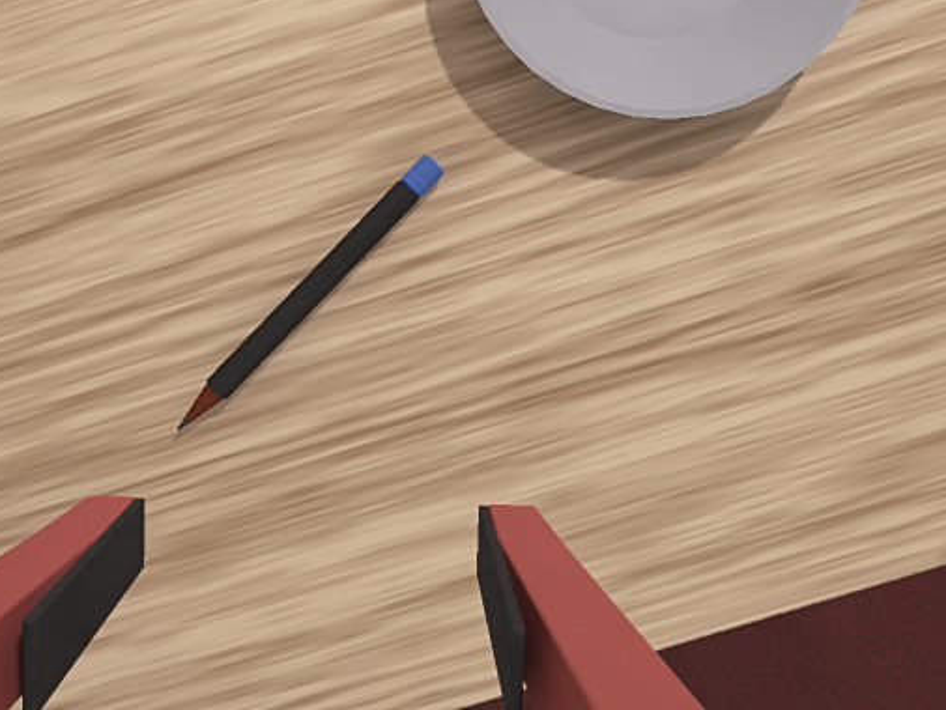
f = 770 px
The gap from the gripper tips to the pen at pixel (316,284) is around 151 millimeters.
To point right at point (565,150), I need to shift 80 millimeters right and 84 millimeters up.
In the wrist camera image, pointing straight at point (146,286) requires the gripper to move up.
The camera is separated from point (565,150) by 295 millimeters.
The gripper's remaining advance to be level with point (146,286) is 159 millimeters.
